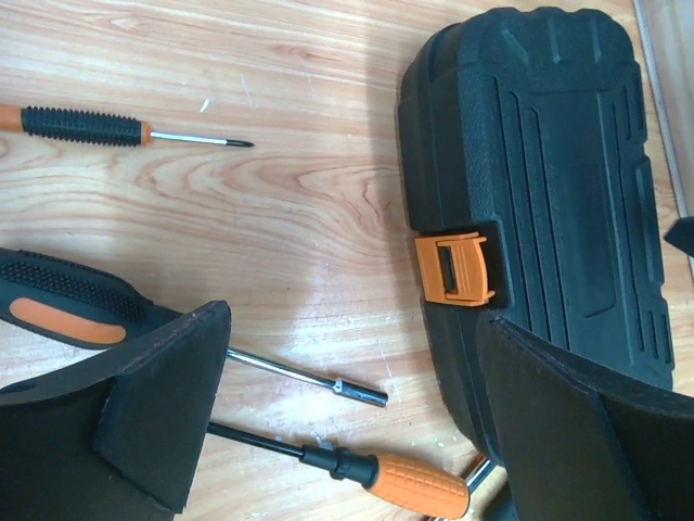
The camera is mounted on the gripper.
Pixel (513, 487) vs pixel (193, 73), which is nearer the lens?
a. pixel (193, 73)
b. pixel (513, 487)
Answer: b.
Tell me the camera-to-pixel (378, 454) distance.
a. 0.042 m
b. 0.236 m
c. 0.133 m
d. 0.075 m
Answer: b.
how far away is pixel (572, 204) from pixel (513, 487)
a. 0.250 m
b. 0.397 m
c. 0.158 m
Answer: c.
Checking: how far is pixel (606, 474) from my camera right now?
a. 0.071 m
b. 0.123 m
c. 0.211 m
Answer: a.
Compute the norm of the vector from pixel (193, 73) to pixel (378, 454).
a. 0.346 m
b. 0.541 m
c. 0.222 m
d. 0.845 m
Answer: c.
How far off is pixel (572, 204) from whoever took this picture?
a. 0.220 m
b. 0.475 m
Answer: a.
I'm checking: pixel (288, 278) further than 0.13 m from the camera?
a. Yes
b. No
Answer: a.
